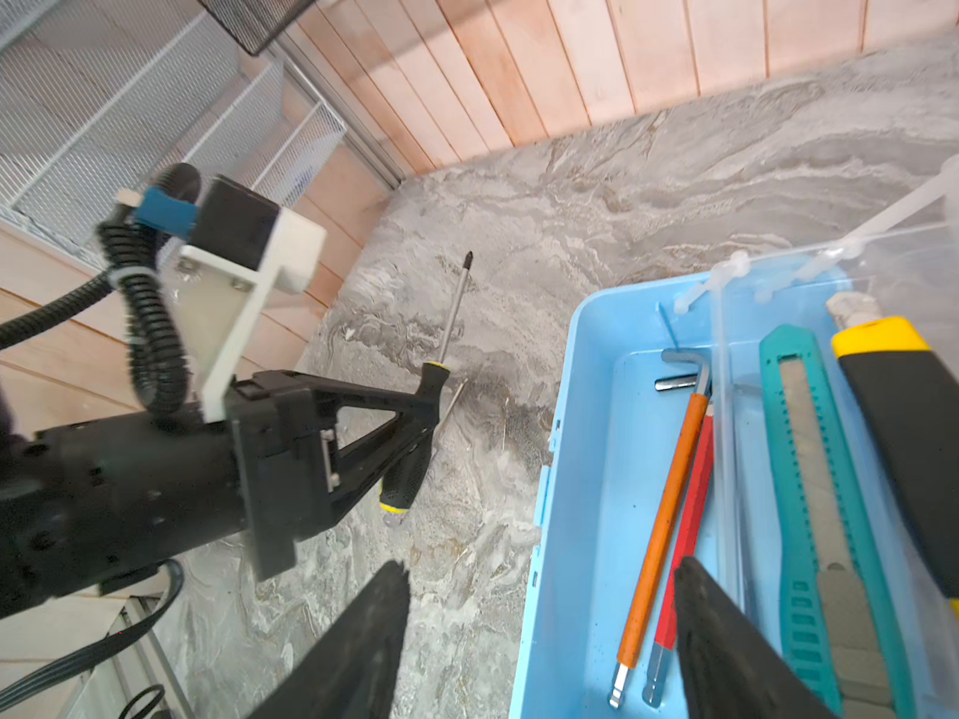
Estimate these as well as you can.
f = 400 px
- Relative to the orange-sleeved hex key at pixel [661, 517], is the teal utility knife at pixel [807, 498] farther from or closer to the camera?
= closer
- Would you say the thicker yellow-black utility knife at pixel [956, 466] or the red-sleeved hex key at pixel [691, 498] is farther from the gripper's fingertips?
= red-sleeved hex key
- Which is it in the photo: is the teal utility knife at pixel [807, 498] to the left or to the right of the orange-sleeved hex key at pixel [661, 517]?
= right
